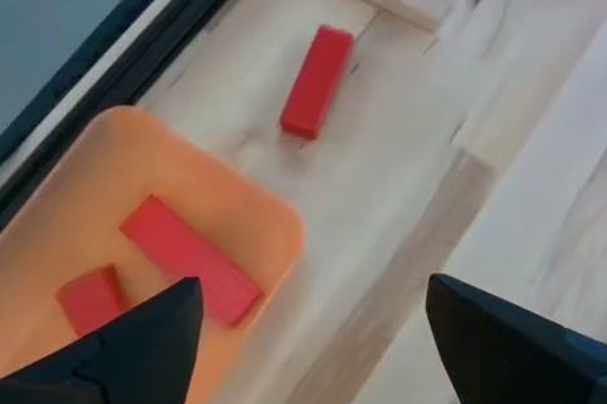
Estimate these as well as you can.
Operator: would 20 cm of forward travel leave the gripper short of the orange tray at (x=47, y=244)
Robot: no
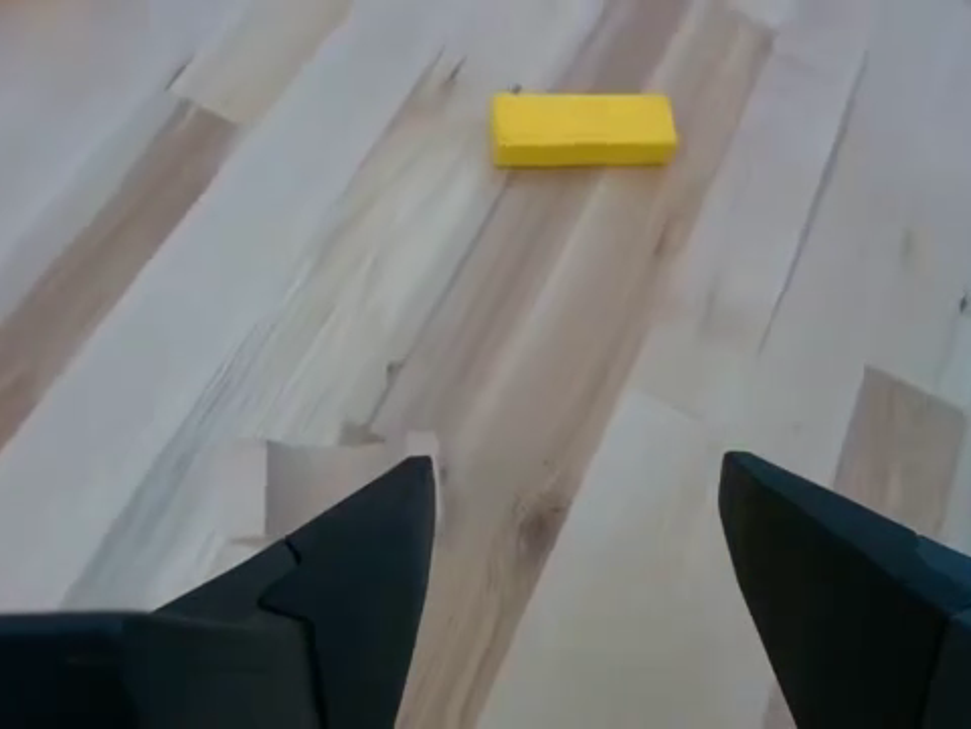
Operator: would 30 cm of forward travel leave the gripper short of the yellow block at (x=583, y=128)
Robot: no
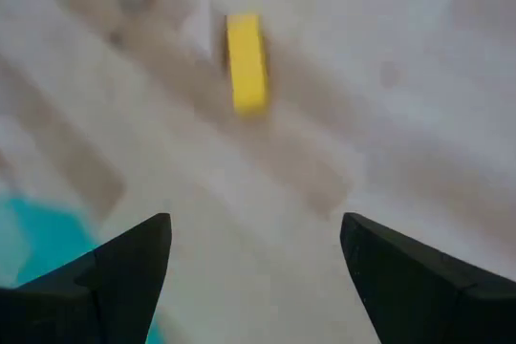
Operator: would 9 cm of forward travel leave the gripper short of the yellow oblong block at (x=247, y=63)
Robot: yes
